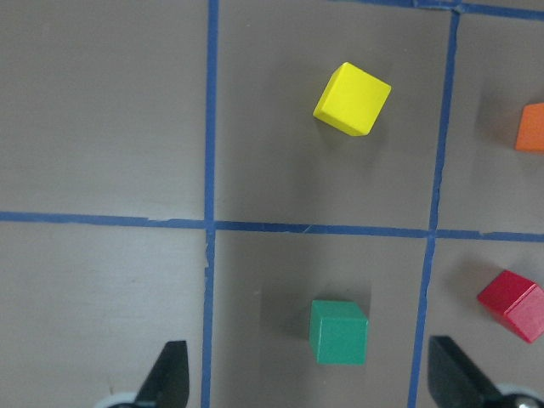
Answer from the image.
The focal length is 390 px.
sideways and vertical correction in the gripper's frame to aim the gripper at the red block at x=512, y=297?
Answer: 23.3 centimetres to the right; 6.6 centimetres down.
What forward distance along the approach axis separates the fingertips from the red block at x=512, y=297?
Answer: About 24.4 centimetres.
